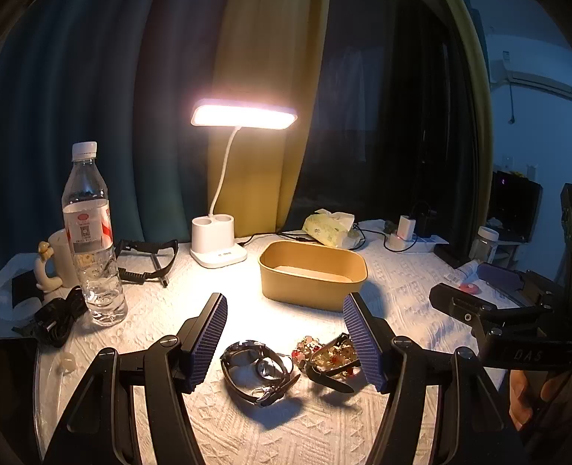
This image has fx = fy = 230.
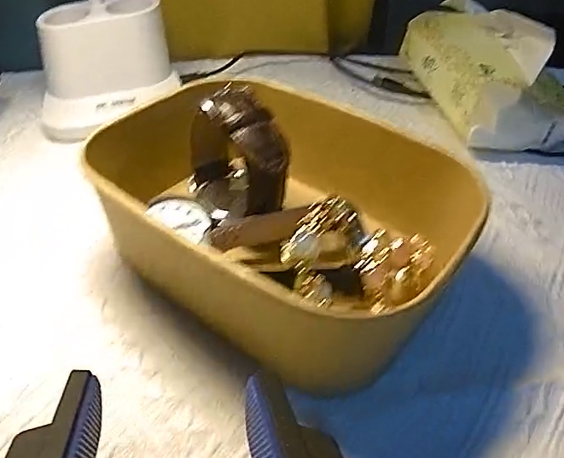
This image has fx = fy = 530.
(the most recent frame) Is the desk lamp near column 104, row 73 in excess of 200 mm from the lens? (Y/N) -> Y
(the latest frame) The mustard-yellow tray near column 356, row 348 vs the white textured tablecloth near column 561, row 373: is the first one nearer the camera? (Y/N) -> Y
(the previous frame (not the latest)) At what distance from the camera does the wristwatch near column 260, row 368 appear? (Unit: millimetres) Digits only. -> 203
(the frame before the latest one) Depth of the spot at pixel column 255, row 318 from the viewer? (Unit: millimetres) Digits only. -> 286
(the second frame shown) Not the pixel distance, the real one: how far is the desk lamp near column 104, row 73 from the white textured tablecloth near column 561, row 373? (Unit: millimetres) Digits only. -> 330
